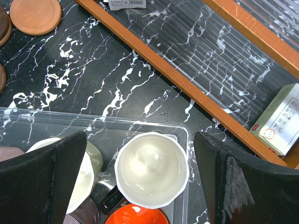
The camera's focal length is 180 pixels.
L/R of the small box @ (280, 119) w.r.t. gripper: right
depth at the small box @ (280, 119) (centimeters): 29.6
